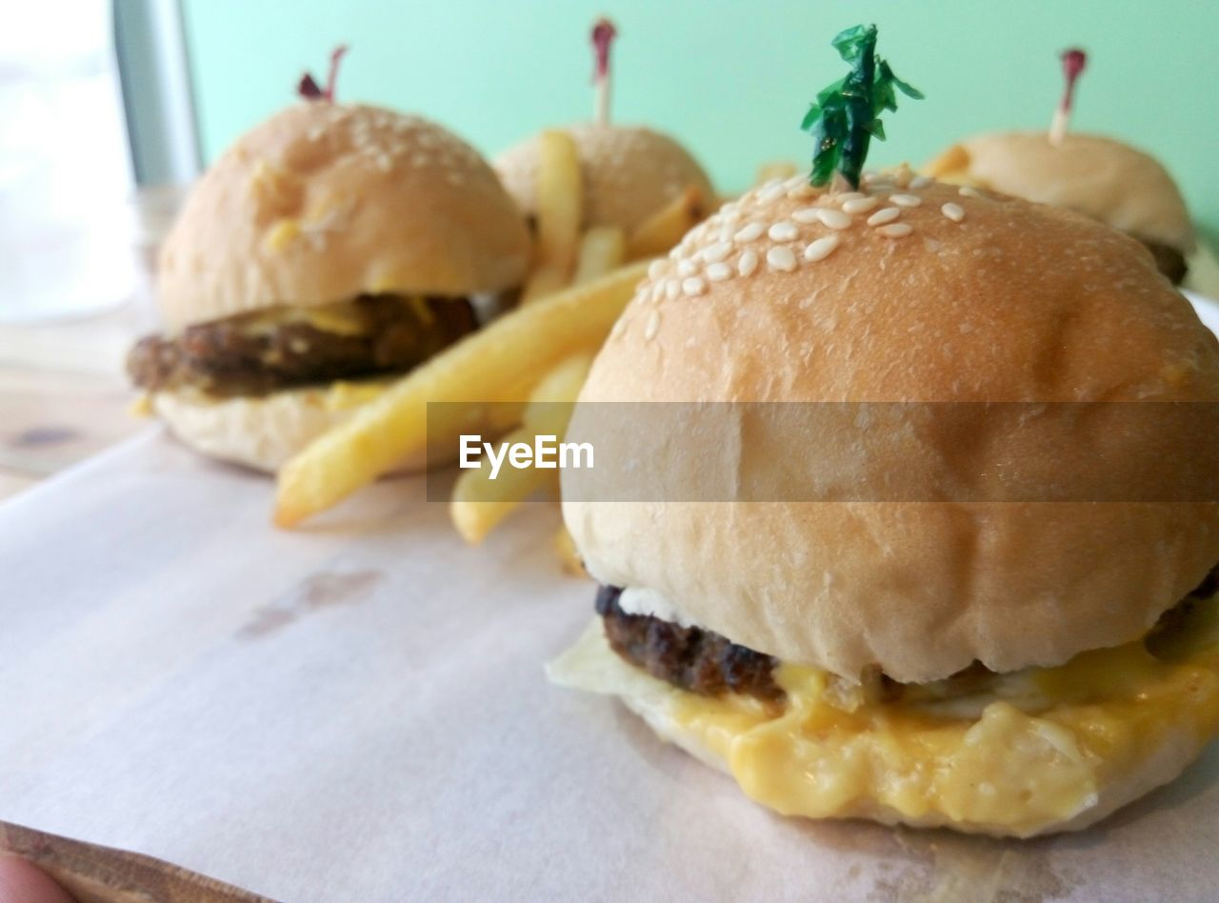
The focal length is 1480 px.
When the bottom bun at 266,422 and the green frilled toothpick at 852,109 are compared by camera distance, the farther is the bottom bun.
Measured from the camera, the pile of french fries at 503,362 is 26.2 centimeters away.
The camera's distance to point 1069,677 comes out to 19.1 centimeters.
By my estimate, the blurred background burger at 318,274 is 27.4 centimeters from the camera.
Relative to the camera, the french fry at 449,382 sits at a depth of 26.1 centimeters.
